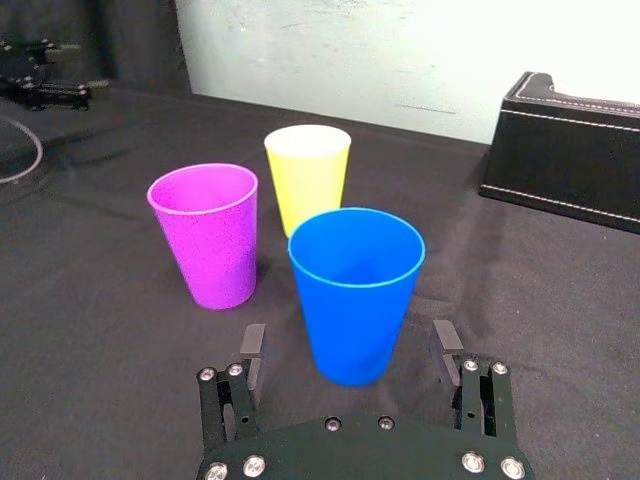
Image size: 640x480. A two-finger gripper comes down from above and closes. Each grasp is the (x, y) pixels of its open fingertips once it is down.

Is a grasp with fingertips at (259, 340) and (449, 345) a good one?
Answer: No

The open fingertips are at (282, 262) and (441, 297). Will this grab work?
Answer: Yes

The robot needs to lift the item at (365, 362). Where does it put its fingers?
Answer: [[271, 283], [437, 294]]

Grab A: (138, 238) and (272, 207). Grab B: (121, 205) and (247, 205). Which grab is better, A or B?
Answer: A

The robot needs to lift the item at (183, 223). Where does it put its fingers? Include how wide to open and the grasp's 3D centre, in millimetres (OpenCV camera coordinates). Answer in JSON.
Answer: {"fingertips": [[140, 240], [277, 216]], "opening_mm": 85, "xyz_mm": [-71, -12, 250]}

